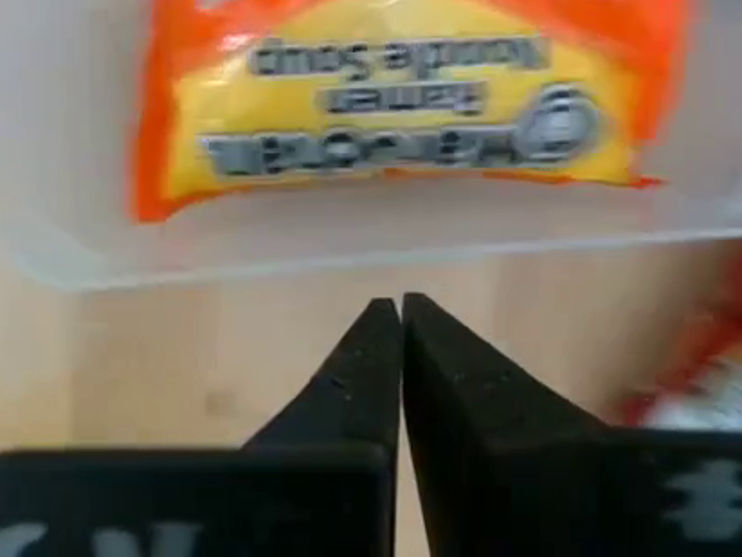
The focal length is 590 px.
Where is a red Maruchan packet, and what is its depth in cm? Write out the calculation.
Pixel: (393, 42)
Edge pixels: (144, 64), (681, 64)
Apparent size = 681 - 144 = 537 px
Physical size ≈ 13.3 cm
Distance from the camera = focal length * physical size / apparent size = 590 * 13.3 / 537 = 14.6 cm
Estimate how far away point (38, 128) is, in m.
0.183
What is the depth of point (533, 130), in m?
0.142
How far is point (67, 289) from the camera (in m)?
0.192
